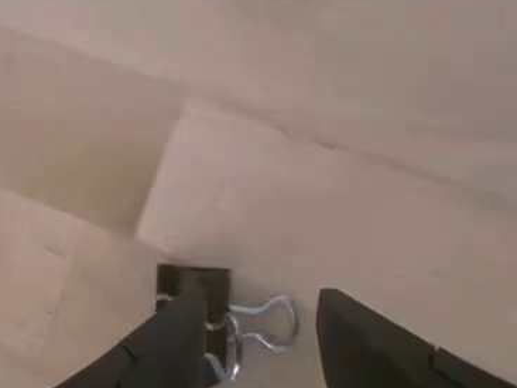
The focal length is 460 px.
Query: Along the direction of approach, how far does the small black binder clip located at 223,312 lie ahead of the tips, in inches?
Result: 0.9
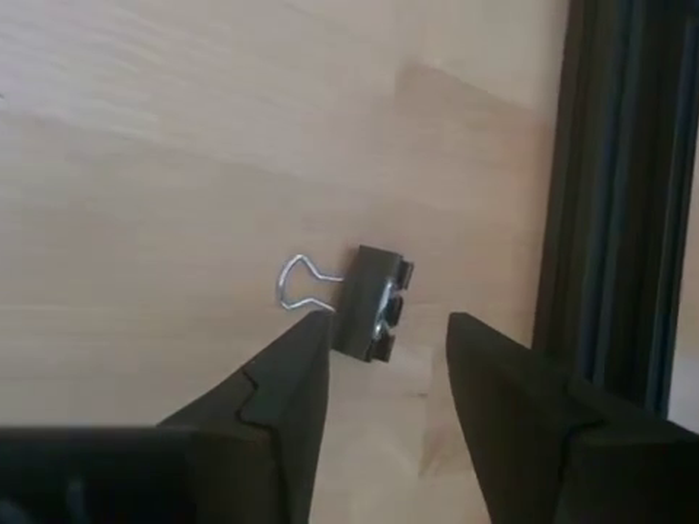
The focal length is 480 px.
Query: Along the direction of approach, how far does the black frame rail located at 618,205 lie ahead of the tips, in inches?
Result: 3.5
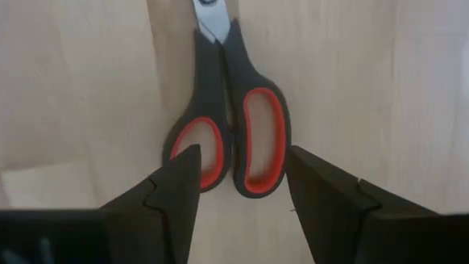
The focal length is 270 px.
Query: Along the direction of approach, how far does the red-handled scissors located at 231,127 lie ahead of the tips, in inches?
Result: 1.7
